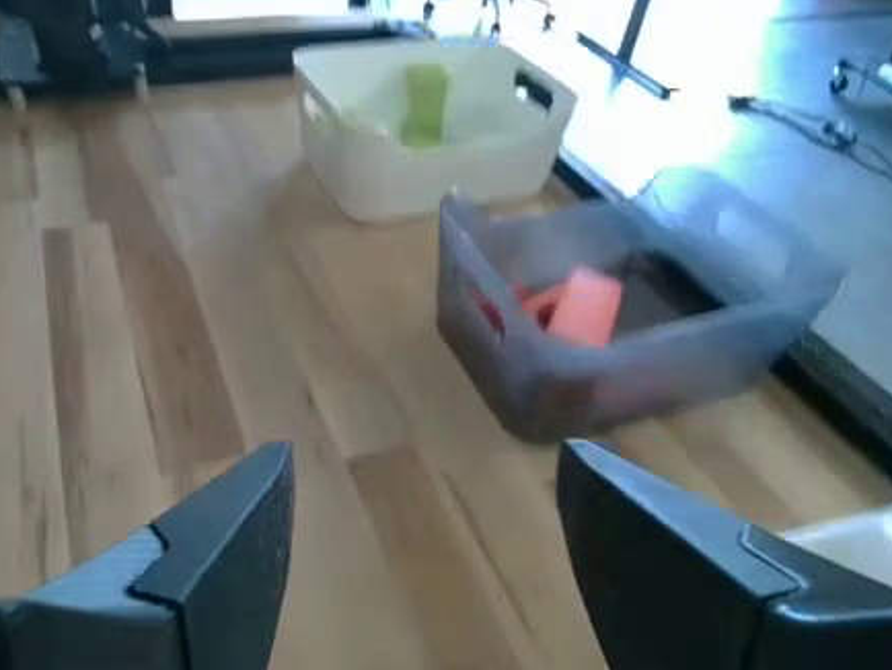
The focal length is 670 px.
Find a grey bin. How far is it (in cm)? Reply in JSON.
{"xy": [730, 282], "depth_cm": 42.2}
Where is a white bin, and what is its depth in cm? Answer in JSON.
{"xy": [387, 179], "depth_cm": 47.3}
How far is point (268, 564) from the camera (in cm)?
8.6
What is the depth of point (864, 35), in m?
3.745
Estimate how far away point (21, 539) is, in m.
0.297
